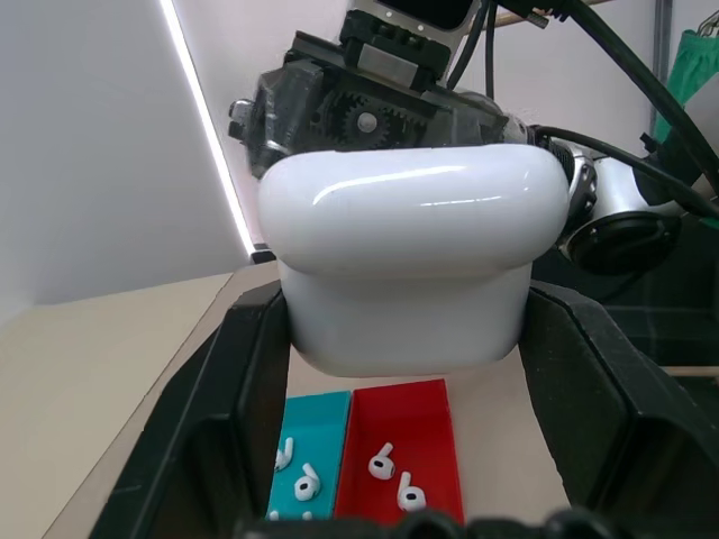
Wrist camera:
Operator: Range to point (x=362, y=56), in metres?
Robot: Point (x=362, y=56) sits 0.147 m from the camera.
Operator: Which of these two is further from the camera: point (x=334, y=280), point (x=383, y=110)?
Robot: As for point (x=334, y=280) and point (x=383, y=110), the farther away is point (x=383, y=110).
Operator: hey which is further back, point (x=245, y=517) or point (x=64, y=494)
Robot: Looking at point (x=245, y=517) and point (x=64, y=494), the one further back is point (x=64, y=494).
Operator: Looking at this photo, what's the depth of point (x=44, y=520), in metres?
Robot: Point (x=44, y=520) is at a depth of 0.319 m.
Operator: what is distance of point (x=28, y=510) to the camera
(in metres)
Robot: The distance from the camera to point (x=28, y=510) comes out to 0.331 m.
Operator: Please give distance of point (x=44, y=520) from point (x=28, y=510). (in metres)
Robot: distance from point (x=44, y=520) to point (x=28, y=510) is roughly 0.024 m
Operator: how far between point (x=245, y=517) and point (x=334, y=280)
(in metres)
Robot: Measured in 3D, the distance from point (x=245, y=517) to point (x=334, y=280) is 0.042 m.
